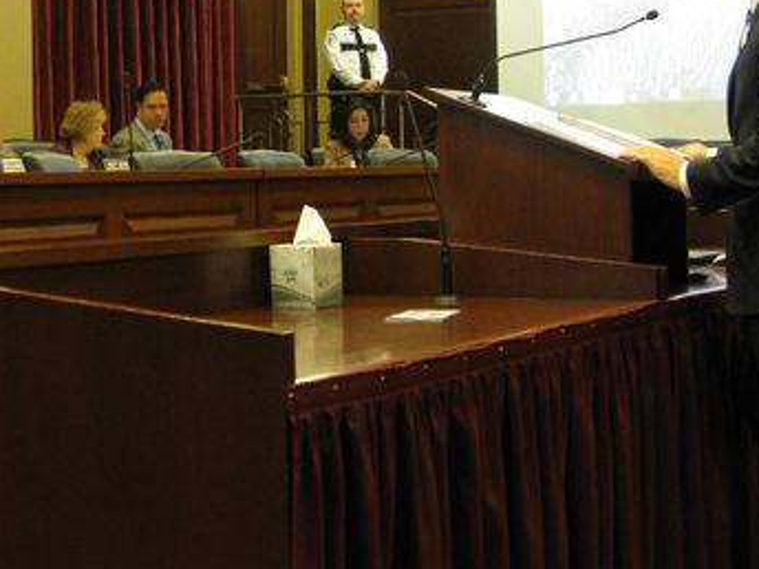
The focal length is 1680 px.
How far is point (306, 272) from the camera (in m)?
3.18
